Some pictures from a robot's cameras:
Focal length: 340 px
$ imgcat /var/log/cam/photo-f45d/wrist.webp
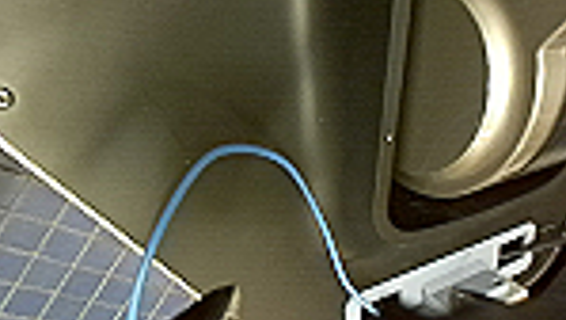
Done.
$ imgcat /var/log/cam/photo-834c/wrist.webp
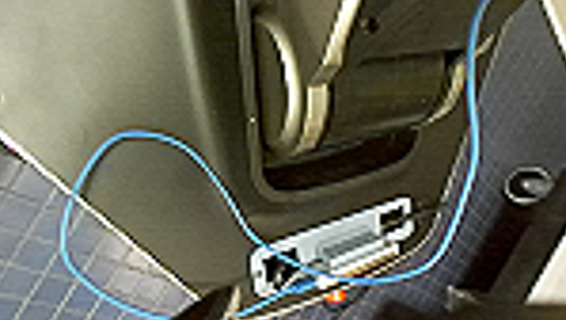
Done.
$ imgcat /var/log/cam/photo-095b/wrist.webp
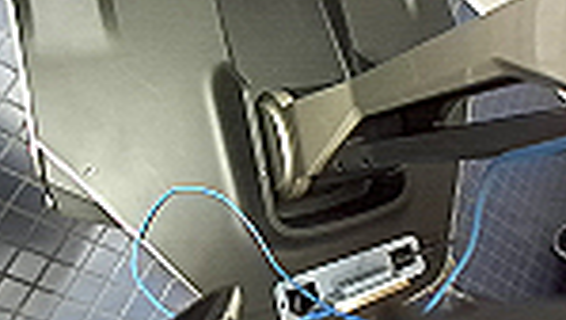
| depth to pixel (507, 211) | 106.7 cm. |
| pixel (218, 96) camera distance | 40.7 cm. |
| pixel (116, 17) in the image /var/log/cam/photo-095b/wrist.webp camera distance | 39.6 cm. |
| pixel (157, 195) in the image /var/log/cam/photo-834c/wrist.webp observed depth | 28.3 cm. |
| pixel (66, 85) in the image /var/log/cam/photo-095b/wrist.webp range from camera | 36.0 cm. |
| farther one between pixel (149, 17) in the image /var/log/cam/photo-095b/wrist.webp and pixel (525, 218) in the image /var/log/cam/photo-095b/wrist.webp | Pixel (525, 218) in the image /var/log/cam/photo-095b/wrist.webp. |
